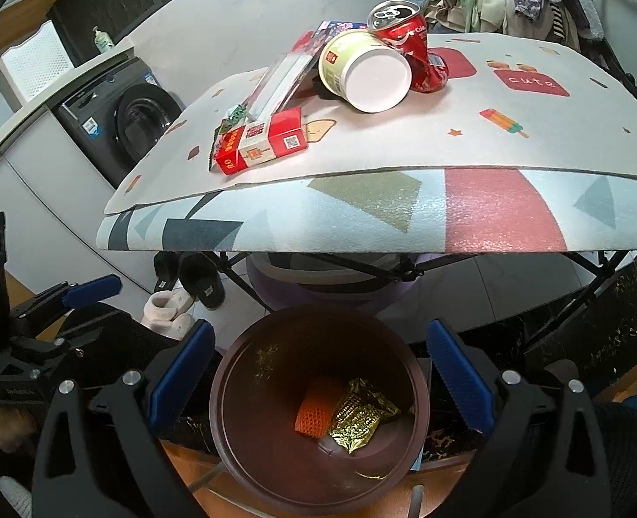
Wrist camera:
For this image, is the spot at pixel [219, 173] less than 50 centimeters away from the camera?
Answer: Yes
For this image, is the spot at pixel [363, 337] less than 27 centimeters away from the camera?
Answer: No
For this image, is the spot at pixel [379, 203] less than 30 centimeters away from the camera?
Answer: Yes
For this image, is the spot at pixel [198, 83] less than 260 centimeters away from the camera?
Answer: Yes
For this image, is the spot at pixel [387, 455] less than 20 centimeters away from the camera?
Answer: No
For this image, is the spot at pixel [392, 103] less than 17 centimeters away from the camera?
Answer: No
